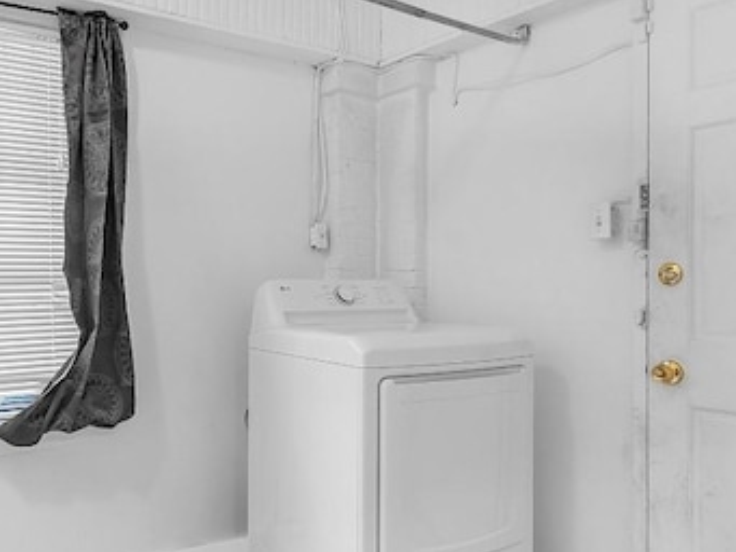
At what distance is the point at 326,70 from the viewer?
9.49ft

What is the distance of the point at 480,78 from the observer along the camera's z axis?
2.72 metres

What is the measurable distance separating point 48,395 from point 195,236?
2.71ft

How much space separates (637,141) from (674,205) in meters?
0.23

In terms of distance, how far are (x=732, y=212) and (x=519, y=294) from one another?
0.74 m

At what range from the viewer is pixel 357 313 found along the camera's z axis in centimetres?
248

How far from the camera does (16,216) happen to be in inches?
79.9

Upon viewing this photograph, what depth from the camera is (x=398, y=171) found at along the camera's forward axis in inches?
115

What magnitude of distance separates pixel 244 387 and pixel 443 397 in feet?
3.23

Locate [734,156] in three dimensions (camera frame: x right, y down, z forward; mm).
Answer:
(952, -306, 1984)

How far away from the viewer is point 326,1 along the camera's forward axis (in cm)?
280

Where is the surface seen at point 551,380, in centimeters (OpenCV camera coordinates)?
(62, 37, 242)

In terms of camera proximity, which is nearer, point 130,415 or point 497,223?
point 130,415

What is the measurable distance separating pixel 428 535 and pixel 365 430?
376 millimetres

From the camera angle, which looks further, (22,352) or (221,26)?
(221,26)

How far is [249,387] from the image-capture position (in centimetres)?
242

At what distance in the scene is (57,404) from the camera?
1.97 meters

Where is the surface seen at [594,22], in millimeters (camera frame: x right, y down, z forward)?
(707, -808, 2377)

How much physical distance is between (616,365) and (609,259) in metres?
0.34

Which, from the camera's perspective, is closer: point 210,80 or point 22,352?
point 22,352

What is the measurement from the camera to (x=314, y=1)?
2754 mm
